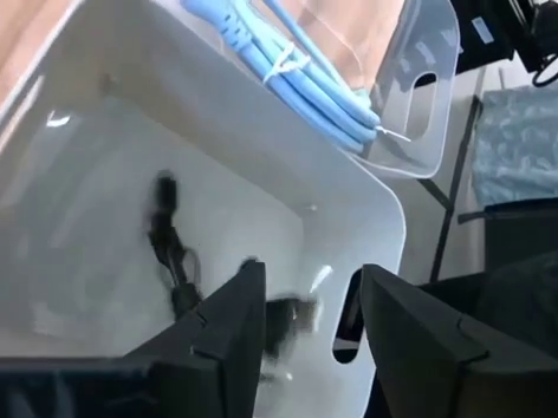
How far away along the pointing direction is the white bin located at <28, 276> from the gripper fingertips?
Answer: It's 2.4 in.
What side-to-side motion aligns the claw with the white bin located at <28, 276>?
Answer: 5.0 in to the left, more or less.
